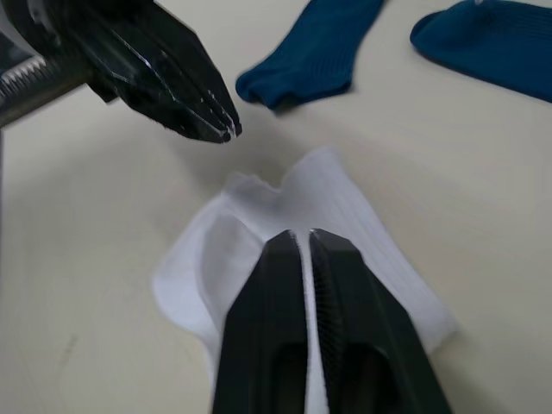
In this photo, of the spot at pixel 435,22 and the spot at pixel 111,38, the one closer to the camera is the spot at pixel 111,38.
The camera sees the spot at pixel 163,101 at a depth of 0.110 metres.
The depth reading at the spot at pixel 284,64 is 0.283 metres.
